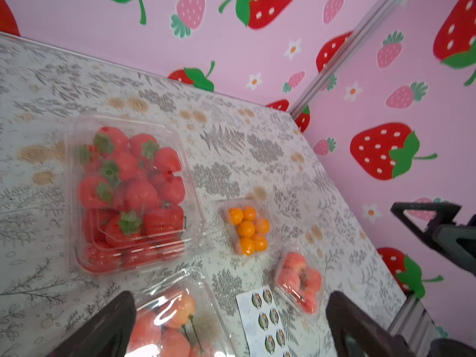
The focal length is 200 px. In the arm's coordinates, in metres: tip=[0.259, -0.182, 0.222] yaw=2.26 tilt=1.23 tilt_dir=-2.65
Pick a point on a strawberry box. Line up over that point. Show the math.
Strawberry box: at (299, 278)
Going straight down, the gripper lands at: (152, 337)
Error right in the picture: about 0.231 m
Error up in the picture: about 0.090 m
Picture right, in the arm's axes = (cos(yaw), sin(yaw)) = (cos(2.26), sin(2.26)) = (-0.636, 0.772)
Picture up, in the arm's axes = (-sin(yaw), cos(yaw)) = (-0.772, -0.636)
Move = error right * picture right + error up * picture up = 0.231 * (-0.636, 0.772) + 0.090 * (-0.772, -0.636) = (-0.216, 0.121) m
Goal = tip + move = (0.259, -0.182) + (-0.216, 0.121) = (0.043, -0.061) m
Length of the move = sqrt((-0.216)^2 + 0.121^2) = 0.248 m
Already lined up (within 0.02 m)? 0.248 >= 0.02, so no
